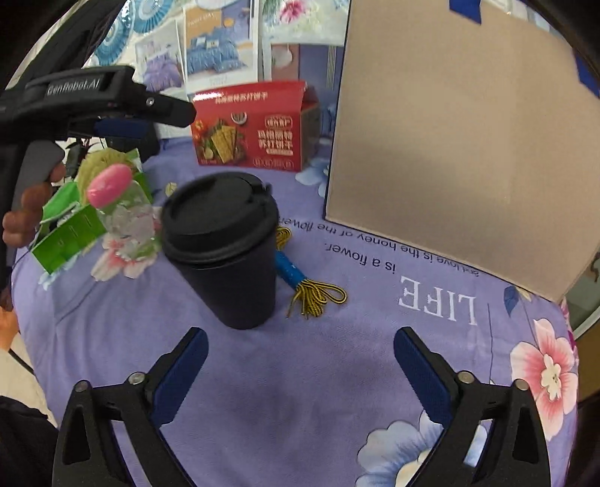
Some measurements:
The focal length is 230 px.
* **pixel of the cup:** (225, 247)
* **pink cap visible:** true
* **pixel (388, 382) distance from pixel (224, 139) (inches):** 17.6
* **pixel (387, 350)–pixel (207, 248) distance (inches):** 7.4
